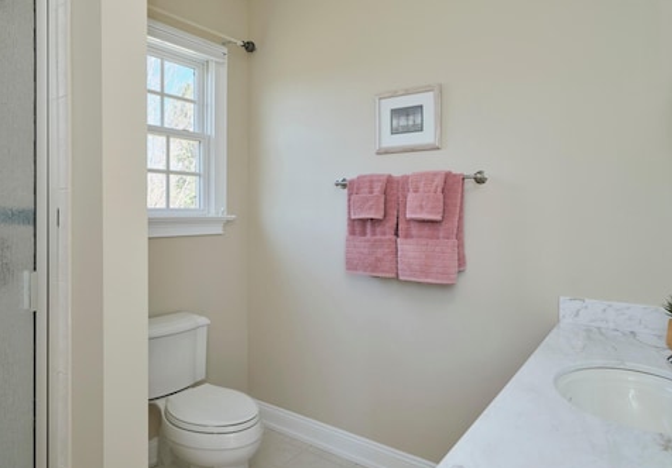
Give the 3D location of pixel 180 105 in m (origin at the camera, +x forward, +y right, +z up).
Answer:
(2.43, -0.90, 0.75)

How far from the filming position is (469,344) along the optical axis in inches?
76.3

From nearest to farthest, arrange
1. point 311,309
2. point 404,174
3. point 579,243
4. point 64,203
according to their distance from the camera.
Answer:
point 64,203 → point 579,243 → point 404,174 → point 311,309

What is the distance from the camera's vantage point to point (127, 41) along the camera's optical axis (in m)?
1.29

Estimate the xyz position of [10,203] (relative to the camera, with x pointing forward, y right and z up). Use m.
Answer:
(1.32, -1.01, 0.10)

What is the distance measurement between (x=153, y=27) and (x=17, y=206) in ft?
4.16

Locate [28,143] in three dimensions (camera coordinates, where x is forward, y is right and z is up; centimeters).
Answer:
(136, -99, 30)

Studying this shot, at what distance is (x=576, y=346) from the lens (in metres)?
1.39

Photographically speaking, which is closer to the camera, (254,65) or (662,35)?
(662,35)

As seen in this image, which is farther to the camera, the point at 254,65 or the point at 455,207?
the point at 254,65

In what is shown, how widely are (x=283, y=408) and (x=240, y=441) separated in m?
0.89

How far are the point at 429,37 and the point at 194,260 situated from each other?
1715 mm

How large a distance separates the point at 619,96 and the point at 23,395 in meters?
2.30

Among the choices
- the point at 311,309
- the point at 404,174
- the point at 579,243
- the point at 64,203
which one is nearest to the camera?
the point at 64,203

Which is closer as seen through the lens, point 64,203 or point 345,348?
point 64,203

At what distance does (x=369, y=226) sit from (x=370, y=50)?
92 cm

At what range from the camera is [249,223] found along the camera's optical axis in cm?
274

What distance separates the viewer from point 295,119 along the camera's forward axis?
8.18 ft

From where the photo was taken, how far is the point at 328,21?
2.33 metres

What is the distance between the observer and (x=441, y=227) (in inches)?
75.4

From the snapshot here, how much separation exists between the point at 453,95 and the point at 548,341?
1131 mm

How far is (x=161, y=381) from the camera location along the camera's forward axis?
2074mm

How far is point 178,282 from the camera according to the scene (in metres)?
2.35
